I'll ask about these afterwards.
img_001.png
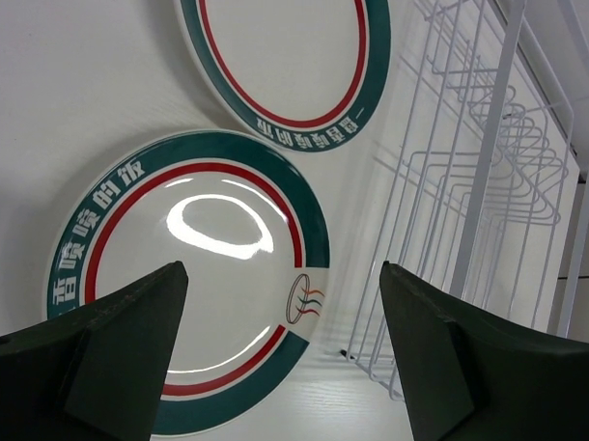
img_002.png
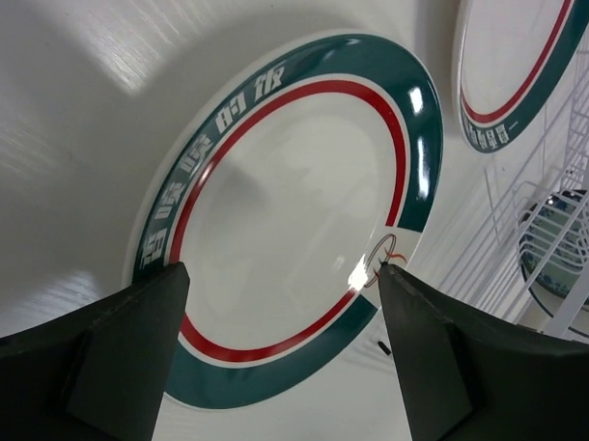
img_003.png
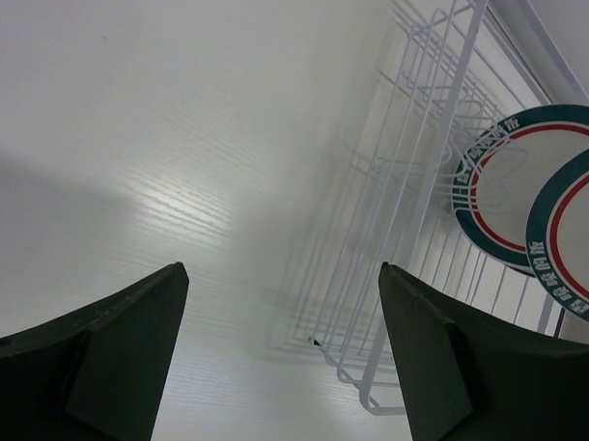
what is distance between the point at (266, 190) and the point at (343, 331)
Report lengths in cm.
They're about 19.0 centimetres apart.
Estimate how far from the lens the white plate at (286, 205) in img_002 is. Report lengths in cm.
It's 18.8 centimetres away.
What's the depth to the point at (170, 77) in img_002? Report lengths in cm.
12.7 centimetres, roughly.
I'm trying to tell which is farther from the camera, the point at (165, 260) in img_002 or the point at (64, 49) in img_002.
The more distant is the point at (165, 260) in img_002.
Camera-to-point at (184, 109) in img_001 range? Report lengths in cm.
Close to 24.2 centimetres.
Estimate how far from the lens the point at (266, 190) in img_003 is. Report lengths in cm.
The point at (266, 190) in img_003 sits about 35.0 centimetres away.
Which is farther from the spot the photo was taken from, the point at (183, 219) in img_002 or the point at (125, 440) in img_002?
I think the point at (183, 219) in img_002.
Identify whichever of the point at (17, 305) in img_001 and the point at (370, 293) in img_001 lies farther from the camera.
The point at (370, 293) in img_001 is deeper.
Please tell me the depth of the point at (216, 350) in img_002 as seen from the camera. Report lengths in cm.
Its depth is about 19.1 centimetres.
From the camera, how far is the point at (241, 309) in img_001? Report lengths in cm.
I'd say 28.1 centimetres.
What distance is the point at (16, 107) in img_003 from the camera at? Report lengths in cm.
The point at (16, 107) in img_003 sits about 24.0 centimetres away.
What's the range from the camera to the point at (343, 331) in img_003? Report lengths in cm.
Somewhere near 42.8 centimetres.
